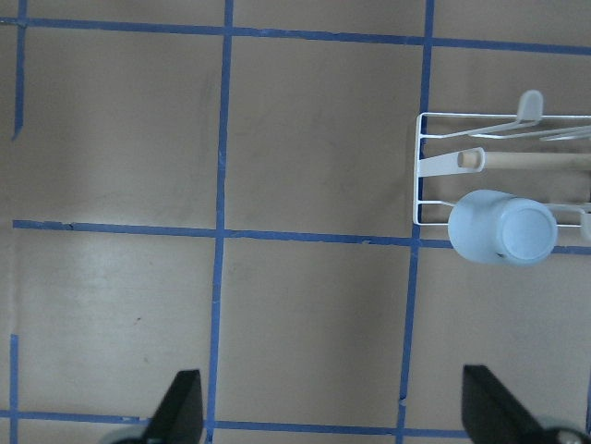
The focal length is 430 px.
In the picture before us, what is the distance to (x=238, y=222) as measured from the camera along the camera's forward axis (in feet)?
1.705

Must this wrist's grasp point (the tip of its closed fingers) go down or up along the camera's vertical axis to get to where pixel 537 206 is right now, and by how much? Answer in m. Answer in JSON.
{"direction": "up", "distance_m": 0.071}

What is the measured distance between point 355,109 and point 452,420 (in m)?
0.403

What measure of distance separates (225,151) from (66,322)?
0.940 feet

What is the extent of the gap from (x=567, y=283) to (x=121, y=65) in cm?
60.1

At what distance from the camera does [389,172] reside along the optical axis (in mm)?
517

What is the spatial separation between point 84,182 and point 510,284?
53.2cm

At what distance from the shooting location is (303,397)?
0.535 metres

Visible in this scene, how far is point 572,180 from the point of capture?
0.519 metres

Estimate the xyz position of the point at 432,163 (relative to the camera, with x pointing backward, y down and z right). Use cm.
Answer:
(-45.7, -6.3, 14.4)

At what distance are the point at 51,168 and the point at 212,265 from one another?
22.5cm

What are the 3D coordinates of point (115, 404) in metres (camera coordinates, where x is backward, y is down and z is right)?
(-0.533, 0.227, -0.226)

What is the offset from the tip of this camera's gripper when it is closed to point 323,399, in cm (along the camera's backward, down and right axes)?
(-37.5, 16.3, 2.1)

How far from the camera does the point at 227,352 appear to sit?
530 millimetres

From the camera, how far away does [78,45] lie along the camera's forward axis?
1.653 feet

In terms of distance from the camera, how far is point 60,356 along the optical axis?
1.735 ft

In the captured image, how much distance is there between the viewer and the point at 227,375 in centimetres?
53.2

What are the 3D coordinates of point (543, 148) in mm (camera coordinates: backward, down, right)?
(-518, -89, 297)

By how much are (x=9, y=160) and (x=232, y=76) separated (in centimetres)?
28.5

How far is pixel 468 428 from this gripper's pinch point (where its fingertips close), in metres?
0.050

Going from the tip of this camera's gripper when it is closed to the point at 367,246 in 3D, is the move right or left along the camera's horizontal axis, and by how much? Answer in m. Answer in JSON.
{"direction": "right", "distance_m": 0.074}

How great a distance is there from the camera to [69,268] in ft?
1.711
